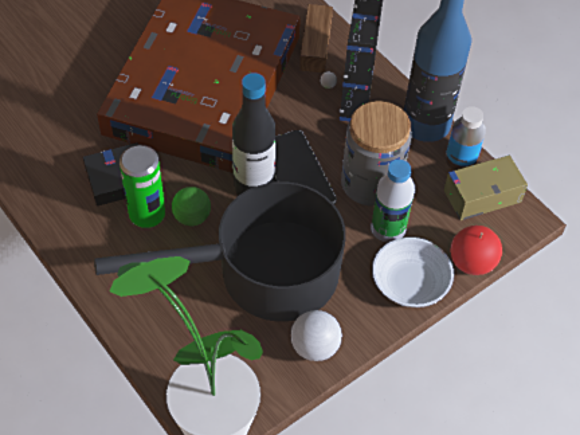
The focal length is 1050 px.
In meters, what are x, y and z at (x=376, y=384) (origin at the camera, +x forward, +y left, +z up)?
(2.414, -0.199, -0.385)

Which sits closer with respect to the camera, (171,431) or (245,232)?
(171,431)

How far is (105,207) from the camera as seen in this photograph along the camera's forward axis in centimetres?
153.0

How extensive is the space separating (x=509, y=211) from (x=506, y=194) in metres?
0.04

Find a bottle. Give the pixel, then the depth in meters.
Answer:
[253, 137], 1.421 meters

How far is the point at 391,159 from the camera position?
4.745 feet

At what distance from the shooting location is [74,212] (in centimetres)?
152.3

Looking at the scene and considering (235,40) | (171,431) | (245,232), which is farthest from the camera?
(235,40)

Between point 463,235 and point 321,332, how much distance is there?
25.2 cm

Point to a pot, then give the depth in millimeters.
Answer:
(269, 250), 1491 millimeters

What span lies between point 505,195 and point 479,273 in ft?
0.45

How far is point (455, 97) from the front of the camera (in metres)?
1.55

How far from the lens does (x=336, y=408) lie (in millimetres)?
2378

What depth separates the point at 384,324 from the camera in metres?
1.43

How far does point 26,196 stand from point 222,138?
30.2 centimetres

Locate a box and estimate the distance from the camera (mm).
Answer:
(196,74), 1609 mm

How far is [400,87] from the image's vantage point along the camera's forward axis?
1.67 m

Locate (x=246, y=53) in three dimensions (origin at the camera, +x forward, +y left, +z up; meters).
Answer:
(1.636, 0.068, 0.256)

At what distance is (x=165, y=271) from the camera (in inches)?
43.86
